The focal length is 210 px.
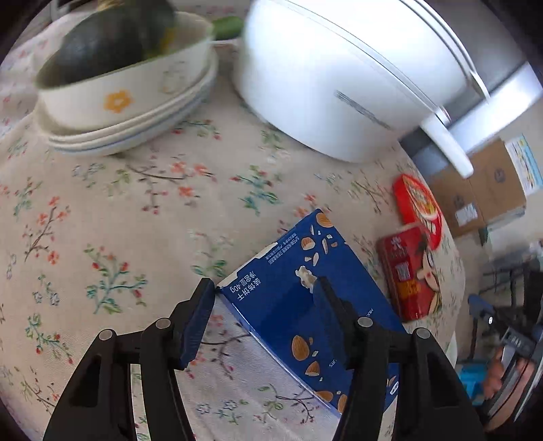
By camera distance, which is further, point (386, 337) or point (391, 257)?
point (391, 257)

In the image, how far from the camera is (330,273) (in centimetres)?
13.2

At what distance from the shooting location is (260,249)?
14.1 cm

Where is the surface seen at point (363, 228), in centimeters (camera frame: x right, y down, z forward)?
(9.6, 0.0, 18.8)

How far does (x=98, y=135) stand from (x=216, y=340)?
14.6 cm

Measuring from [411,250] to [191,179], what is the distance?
7.24 inches

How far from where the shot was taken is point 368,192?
0.211 metres

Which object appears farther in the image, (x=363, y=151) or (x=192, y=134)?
(x=363, y=151)

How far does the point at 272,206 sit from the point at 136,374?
153 millimetres

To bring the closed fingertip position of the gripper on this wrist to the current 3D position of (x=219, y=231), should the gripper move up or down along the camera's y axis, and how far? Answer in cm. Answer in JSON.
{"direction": "up", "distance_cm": 3.3}

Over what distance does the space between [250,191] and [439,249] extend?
1.016 feet

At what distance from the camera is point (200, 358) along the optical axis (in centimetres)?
10.4

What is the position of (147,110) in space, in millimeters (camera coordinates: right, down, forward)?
(-73, -73, 98)

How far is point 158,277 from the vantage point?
112 mm

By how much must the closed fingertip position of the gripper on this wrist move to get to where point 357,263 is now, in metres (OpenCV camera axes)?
(0.067, -0.010, 0.009)

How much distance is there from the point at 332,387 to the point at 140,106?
21.8 centimetres

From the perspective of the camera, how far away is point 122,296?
0.324 ft

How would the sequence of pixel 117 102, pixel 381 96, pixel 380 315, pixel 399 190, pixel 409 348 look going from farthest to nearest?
1. pixel 399 190
2. pixel 380 315
3. pixel 381 96
4. pixel 117 102
5. pixel 409 348

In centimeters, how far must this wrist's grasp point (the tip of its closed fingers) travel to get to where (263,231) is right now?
3.6

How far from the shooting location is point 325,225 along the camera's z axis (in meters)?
0.143

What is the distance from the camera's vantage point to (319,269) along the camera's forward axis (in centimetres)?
13.1

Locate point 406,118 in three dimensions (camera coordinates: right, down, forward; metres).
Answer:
(0.117, -0.092, 0.126)

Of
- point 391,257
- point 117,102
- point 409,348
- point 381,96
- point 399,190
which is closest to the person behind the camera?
point 409,348

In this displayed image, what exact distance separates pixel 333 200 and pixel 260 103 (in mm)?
111

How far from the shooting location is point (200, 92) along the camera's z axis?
0.401 feet

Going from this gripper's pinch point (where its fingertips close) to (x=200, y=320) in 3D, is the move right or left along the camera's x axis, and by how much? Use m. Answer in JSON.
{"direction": "left", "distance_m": 0.030}

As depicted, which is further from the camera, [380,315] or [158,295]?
[380,315]
